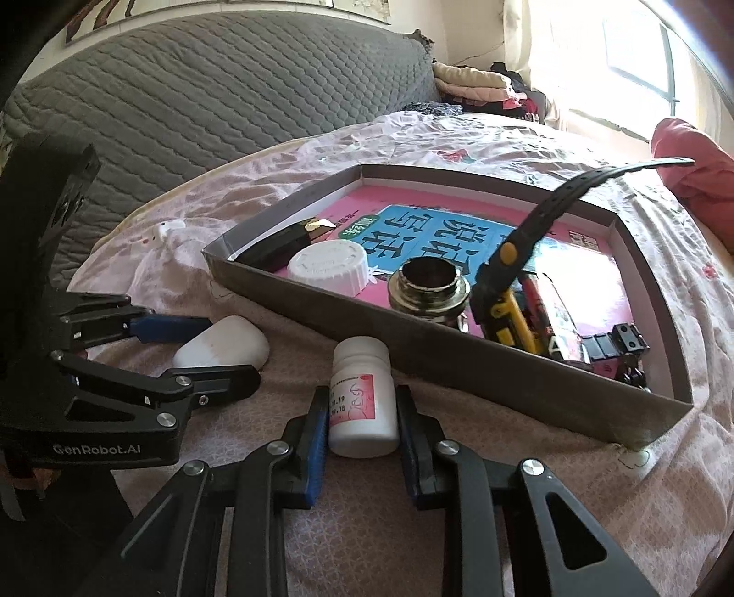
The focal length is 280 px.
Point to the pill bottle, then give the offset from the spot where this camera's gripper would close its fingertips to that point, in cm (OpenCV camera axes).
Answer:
(363, 397), offset (-0.2, -0.9, -3.1)

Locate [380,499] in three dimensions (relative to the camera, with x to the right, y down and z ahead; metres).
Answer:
(0.006, 0.068, 0.092)

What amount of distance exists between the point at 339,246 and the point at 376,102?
1.173 meters

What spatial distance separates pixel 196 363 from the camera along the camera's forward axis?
0.131m

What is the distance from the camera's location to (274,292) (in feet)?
0.479

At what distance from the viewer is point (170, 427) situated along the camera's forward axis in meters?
0.073

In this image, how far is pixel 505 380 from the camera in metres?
0.097

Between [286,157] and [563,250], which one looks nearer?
[563,250]

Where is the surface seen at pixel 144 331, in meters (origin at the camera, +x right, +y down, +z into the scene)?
(-0.130, 0.006, 0.129)

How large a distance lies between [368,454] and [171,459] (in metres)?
0.074

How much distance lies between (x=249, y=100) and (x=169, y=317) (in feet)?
2.492

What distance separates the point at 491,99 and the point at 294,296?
190.0 centimetres

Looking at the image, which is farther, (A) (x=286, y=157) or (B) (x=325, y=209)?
(A) (x=286, y=157)

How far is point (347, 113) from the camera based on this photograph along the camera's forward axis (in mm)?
842

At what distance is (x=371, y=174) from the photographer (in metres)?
0.308

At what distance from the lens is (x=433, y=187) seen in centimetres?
27.8

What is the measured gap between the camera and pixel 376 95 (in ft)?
3.029

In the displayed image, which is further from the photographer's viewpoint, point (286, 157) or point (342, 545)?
point (286, 157)
